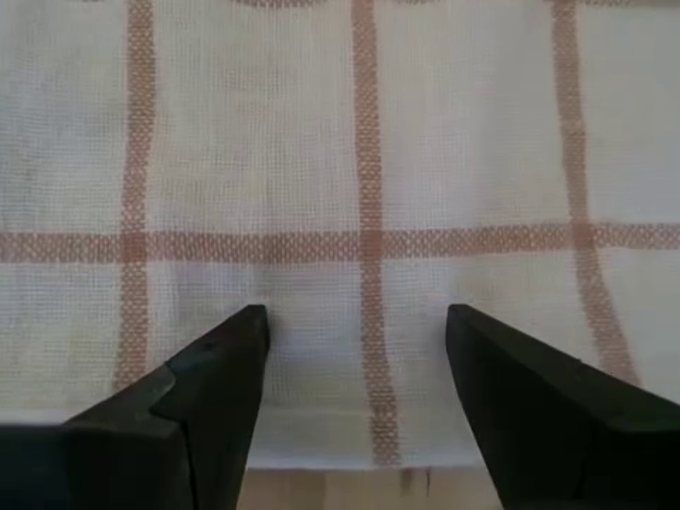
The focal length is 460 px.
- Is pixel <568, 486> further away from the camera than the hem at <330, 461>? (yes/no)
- no
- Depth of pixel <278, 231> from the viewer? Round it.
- 11 centimetres
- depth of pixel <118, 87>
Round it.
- 11 centimetres
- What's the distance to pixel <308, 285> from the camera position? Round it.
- 11 centimetres
